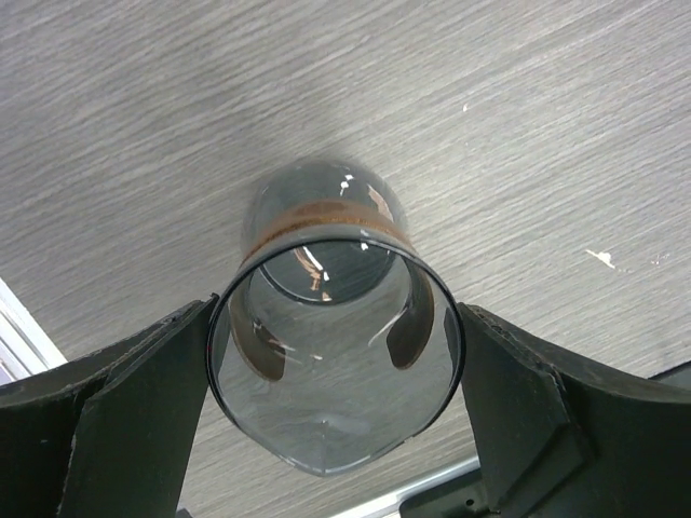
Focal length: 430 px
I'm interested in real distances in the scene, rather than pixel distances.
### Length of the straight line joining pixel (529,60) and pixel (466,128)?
~4.5 centimeters

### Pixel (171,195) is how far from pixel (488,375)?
~18.4 centimeters

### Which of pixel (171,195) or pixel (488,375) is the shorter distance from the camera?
Pixel (488,375)

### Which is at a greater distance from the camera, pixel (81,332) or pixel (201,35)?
Pixel (81,332)

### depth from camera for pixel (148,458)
~9.5 centimeters

